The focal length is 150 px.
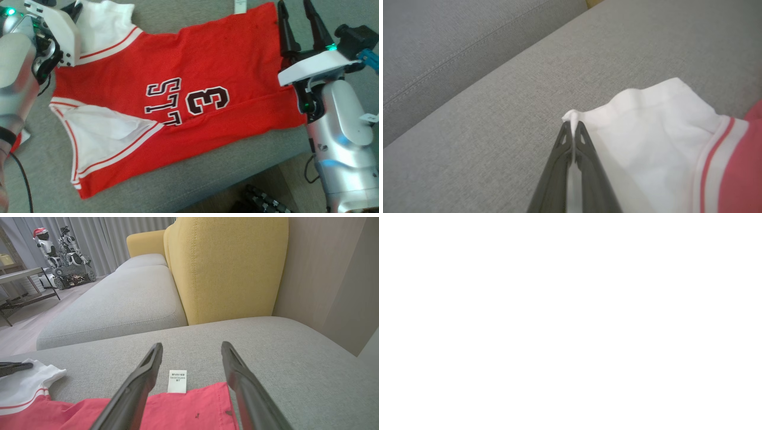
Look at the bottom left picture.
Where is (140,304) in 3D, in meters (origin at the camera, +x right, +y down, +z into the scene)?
(-0.192, -0.125, 0.574)

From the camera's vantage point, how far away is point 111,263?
10.249 ft

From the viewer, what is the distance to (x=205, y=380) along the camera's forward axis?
22.3cm

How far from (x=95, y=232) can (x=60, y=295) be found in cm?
152.2

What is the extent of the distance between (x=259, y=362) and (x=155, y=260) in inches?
68.88

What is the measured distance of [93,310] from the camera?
0.557 m

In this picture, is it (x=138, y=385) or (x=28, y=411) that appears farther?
(x=28, y=411)

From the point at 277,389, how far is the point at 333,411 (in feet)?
0.222

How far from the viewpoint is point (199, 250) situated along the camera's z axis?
1.239ft

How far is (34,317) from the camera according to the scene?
155.8 centimetres

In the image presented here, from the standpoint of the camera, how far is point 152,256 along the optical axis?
6.852 feet

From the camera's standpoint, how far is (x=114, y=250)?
3.017 m

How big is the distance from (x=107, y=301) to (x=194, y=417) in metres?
0.623

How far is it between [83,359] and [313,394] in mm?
405

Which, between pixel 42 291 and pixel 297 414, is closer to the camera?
pixel 297 414

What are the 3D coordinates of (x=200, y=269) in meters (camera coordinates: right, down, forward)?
(0.030, -0.182, 0.402)

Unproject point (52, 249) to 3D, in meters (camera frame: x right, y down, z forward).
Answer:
(-2.563, -1.621, 2.596)

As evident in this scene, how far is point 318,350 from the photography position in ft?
0.885

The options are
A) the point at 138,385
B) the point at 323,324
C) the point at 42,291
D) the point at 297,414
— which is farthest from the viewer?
the point at 42,291

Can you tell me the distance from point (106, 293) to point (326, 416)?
2.759 feet

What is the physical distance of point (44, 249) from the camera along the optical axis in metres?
2.510

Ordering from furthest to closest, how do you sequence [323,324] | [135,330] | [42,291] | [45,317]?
[42,291], [45,317], [135,330], [323,324]

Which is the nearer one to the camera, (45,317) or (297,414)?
(297,414)
